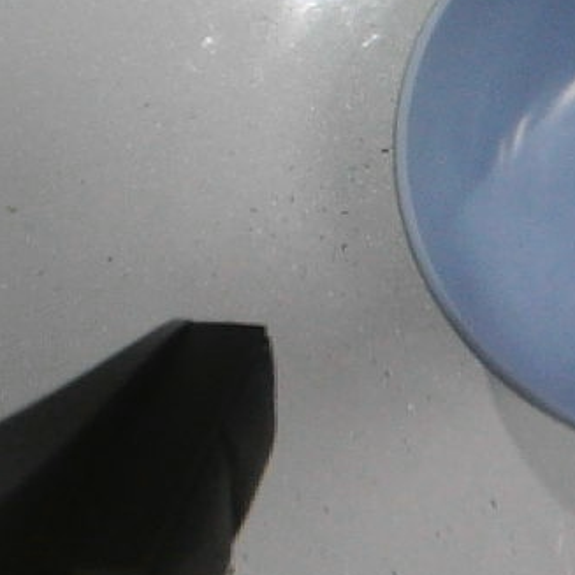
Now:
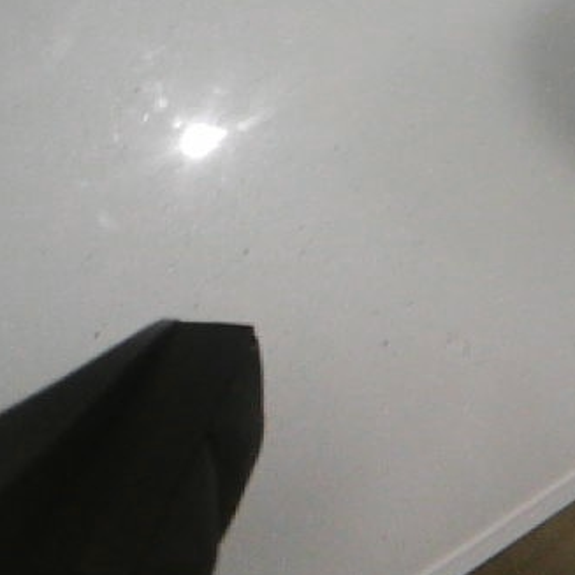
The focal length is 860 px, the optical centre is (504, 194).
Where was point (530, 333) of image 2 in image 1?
out of view
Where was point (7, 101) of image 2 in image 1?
[181, 105]
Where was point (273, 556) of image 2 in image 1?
out of view
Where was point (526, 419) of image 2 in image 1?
out of view
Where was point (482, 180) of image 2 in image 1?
out of view
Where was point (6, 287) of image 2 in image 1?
hidden
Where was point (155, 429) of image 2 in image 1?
on the gripper
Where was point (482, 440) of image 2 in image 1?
out of view
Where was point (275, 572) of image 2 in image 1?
out of view
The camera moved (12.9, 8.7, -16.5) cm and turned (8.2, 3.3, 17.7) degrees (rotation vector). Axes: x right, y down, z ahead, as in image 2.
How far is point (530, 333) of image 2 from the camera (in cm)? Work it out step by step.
Same point in image 1: out of view, so can't triangulate
Depth by eye ≈ 37.1 cm
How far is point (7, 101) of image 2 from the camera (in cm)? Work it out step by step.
Same point in image 1: (181, 105)
Lens distortion: too large to triangulate
Depth by eye ≈ 41.8 cm
